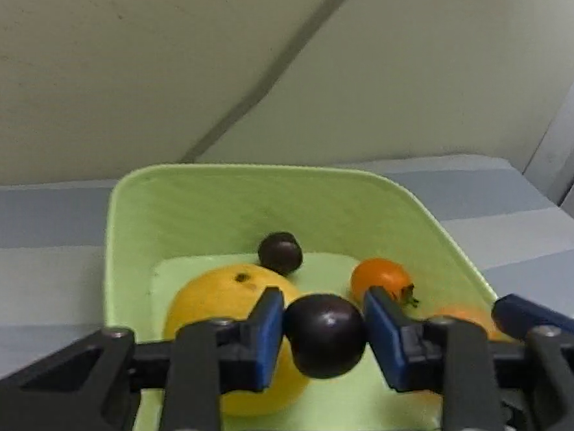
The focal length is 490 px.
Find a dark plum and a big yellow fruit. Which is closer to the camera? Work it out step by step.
Dark plum: at (325, 344), depth ≈ 13.1 cm
Big yellow fruit: at (229, 302), depth ≈ 16.9 cm
Comparison: 13.1 < 16.9
Closer to the camera: dark plum
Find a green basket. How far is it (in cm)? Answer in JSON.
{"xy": [255, 198], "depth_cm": 27.3}
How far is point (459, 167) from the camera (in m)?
0.45
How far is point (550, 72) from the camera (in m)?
0.48
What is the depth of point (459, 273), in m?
0.24
